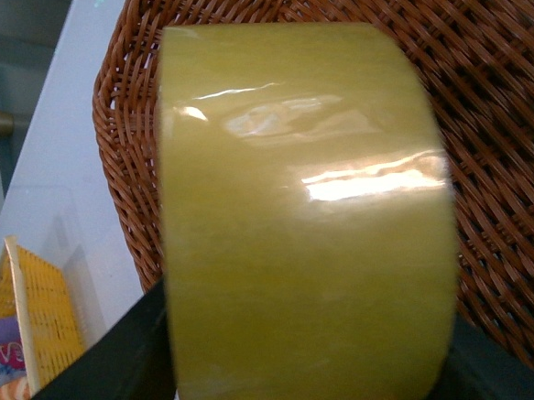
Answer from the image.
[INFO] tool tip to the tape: 0.039 m.
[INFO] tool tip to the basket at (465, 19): 0.107 m.
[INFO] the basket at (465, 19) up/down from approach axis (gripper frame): 0.057 m up.
